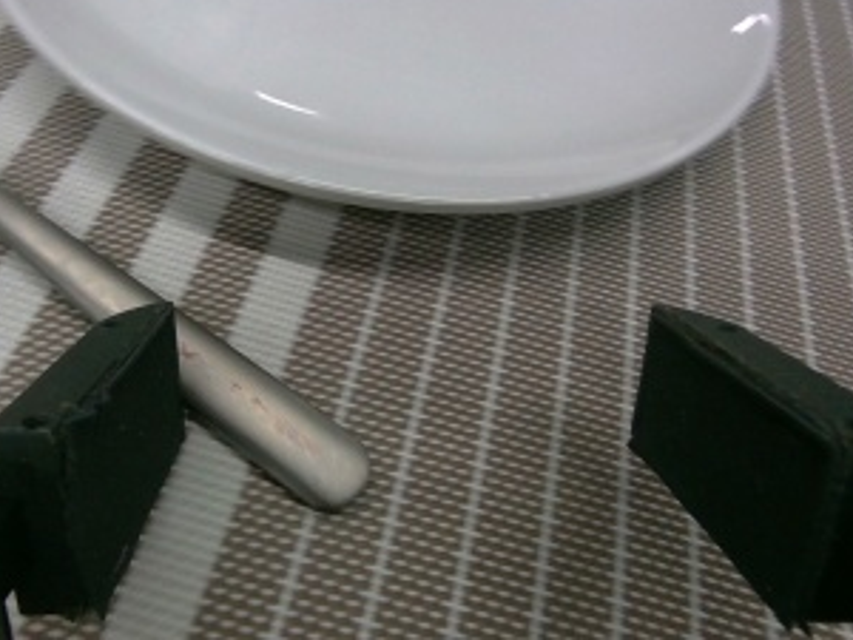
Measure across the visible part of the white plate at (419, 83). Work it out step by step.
Actual size ≈ 14.6 cm
Opposite edges: (75, 83), (763, 83)
Size in the image = 763 - 75 = 688 px
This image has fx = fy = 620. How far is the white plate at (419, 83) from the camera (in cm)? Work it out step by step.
Distance = focal length × actual size / size in the image = 620 × 14.6 / 688 = 13.2 cm
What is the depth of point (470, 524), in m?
0.102
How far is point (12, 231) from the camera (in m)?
0.114
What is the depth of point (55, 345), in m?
0.108
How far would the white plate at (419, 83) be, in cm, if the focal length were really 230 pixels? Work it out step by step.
Distance = focal length × actual size / size in the image = 230 × 14.6 / 688 = 4.9 cm
